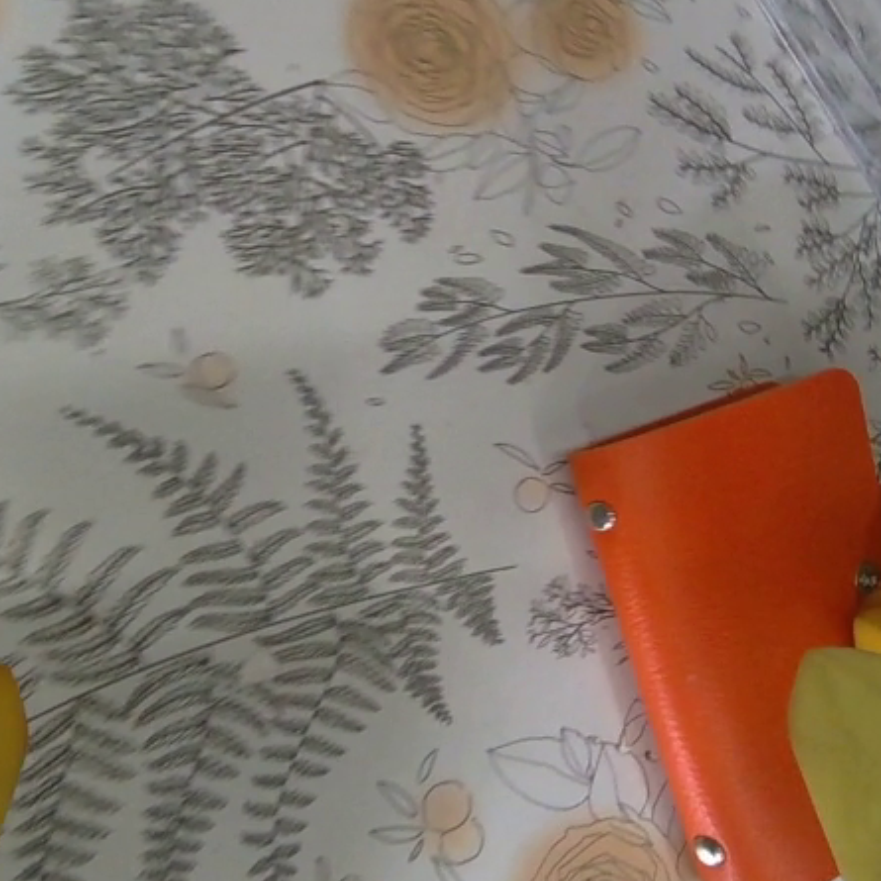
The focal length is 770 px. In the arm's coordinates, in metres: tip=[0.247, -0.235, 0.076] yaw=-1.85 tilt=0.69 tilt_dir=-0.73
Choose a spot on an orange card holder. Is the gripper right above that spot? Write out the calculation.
Orange card holder: pixel (731, 592)
Where the gripper would land: (298, 636)
Gap right in the picture ≈ 0.091 m
Gap up in the picture ≈ 0.006 m
Picture right, in the arm's axes = (cos(yaw), sin(yaw)) = (cos(-1.85), sin(-1.85)) = (-0.276, -0.961)
Picture up, in the arm's axes = (-sin(yaw), cos(yaw)) = (0.961, -0.276)
Move = gap right · picture right + gap up · picture up = 0.091 · (-0.276, -0.961) + 0.006 · (0.961, -0.276) = (-0.019, -0.089) m
Target = tip + move = (0.247, -0.235) + (-0.019, -0.089) = (0.228, -0.324) m
Length of the move = √((-0.019)² + (-0.089)²) = 0.091 m
Lined up (within 0.02 m)? 0.091 ≥ 0.02, so no
